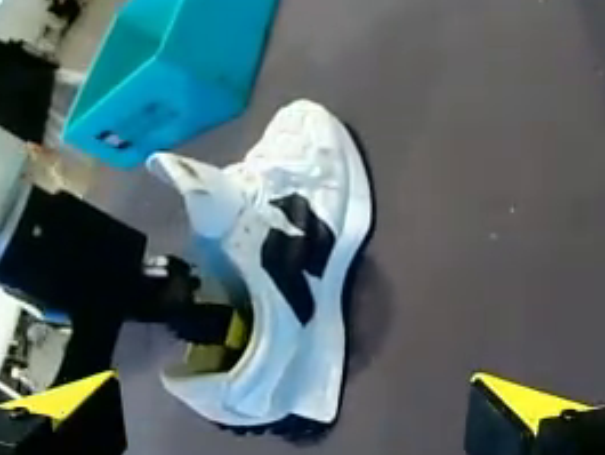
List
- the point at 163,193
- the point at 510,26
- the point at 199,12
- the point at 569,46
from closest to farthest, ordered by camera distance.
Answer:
1. the point at 569,46
2. the point at 510,26
3. the point at 199,12
4. the point at 163,193

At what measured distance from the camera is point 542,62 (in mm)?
318

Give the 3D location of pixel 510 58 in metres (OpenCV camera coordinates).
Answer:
(0.166, -0.133, 0.341)

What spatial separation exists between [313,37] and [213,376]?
1.372 ft

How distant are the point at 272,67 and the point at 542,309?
458 millimetres

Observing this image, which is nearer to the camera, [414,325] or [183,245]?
[414,325]

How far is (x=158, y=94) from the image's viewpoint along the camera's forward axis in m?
0.59

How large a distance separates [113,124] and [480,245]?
574 millimetres

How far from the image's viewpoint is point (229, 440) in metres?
0.41

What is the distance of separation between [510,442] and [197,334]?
0.26m

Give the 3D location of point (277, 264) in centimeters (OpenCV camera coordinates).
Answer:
(-1.7, 2.5, 33.3)

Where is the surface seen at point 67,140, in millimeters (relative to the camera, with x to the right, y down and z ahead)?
(-410, -149, 758)

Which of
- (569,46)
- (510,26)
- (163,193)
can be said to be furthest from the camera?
(163,193)

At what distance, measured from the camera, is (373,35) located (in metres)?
0.47

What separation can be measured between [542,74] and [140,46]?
81.2cm

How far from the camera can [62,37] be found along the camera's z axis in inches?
249.14

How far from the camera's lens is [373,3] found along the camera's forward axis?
0.49 metres

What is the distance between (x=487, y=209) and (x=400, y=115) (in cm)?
13.1

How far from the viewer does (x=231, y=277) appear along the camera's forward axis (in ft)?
1.07

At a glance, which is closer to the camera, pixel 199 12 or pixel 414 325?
pixel 414 325

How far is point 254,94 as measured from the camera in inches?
23.69

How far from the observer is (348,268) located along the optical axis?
15.23 inches

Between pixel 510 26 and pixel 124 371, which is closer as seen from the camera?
pixel 510 26
